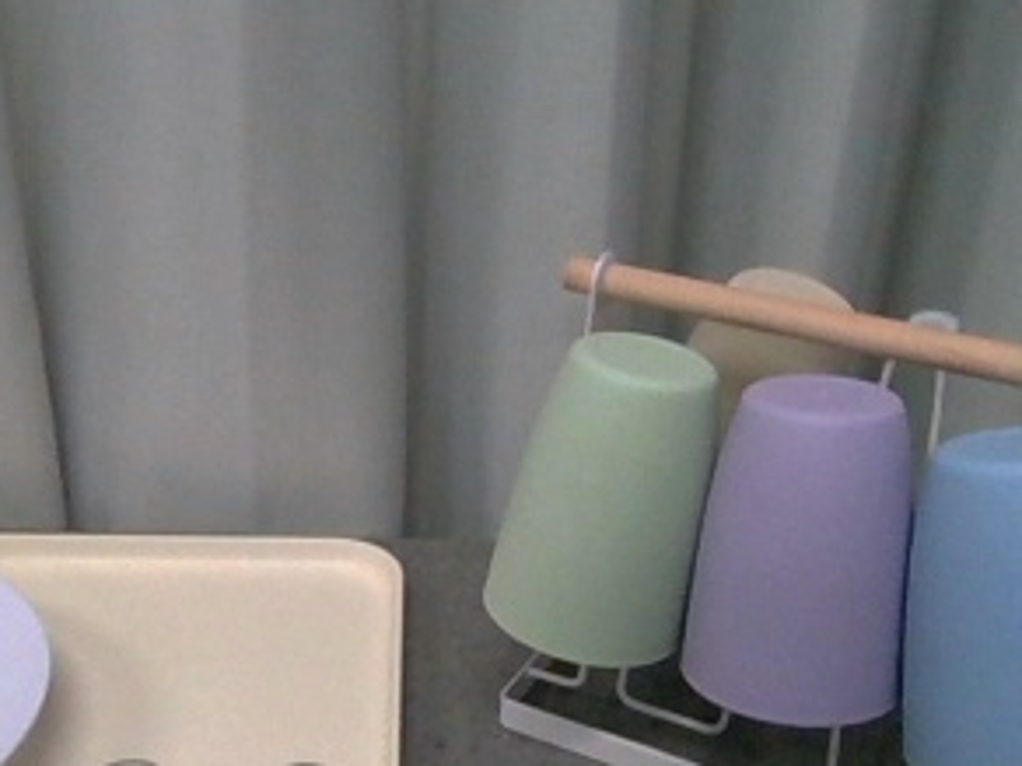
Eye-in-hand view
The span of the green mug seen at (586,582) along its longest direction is 122 millimeters.
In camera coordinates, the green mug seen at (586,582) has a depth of 501 millimeters.
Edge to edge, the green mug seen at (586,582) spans 67 millimeters.
